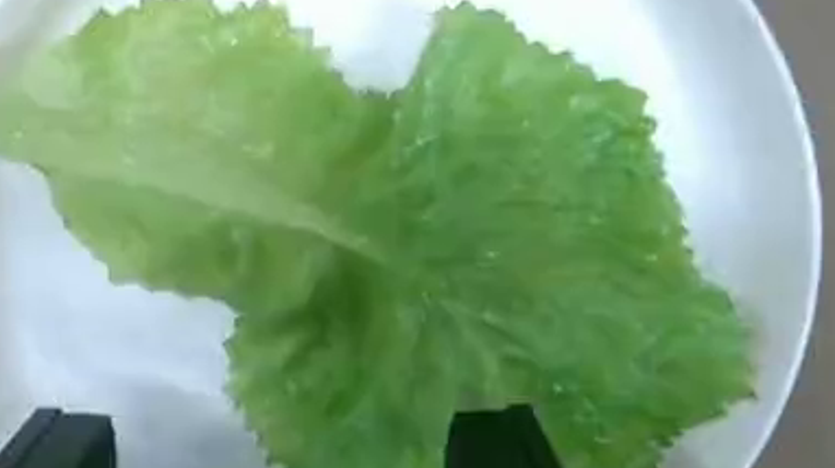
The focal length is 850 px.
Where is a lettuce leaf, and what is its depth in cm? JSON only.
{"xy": [429, 252], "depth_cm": 17.5}
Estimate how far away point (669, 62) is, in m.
0.182
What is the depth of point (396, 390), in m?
0.175
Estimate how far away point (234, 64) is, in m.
0.175
